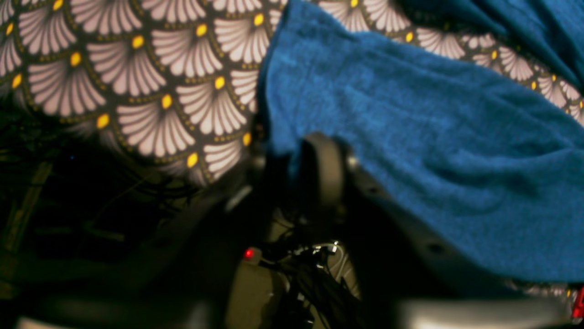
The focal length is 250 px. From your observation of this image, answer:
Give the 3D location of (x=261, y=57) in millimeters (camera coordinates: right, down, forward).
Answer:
(-18, -55, 125)

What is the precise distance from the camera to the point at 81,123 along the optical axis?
103 mm

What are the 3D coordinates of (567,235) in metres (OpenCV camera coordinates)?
(0.171, 0.043, 0.153)

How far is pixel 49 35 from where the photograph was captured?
0.105 m

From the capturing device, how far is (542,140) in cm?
15.3

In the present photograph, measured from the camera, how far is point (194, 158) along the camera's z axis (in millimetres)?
112

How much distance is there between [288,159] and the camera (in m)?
0.105

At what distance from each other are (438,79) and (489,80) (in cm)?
3.4

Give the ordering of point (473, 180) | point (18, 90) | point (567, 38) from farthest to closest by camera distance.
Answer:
point (567, 38) > point (473, 180) > point (18, 90)

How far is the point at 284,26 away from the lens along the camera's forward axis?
126 mm

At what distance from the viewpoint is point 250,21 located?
125 mm

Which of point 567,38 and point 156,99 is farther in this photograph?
point 567,38

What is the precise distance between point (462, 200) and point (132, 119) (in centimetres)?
17.3

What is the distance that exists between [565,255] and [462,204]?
0.082 metres

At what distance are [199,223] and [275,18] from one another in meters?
0.110

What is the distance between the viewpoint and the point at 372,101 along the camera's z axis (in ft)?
0.445

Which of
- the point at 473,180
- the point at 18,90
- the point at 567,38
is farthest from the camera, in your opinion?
the point at 567,38

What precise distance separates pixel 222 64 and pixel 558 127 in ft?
0.692

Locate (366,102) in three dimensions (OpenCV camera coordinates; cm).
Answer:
(3.8, -3.5, 13.4)

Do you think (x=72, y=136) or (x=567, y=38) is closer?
(x=72, y=136)

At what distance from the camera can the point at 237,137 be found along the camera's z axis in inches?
4.67

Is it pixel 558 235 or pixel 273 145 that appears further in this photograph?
pixel 558 235

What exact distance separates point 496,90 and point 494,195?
0.062 metres
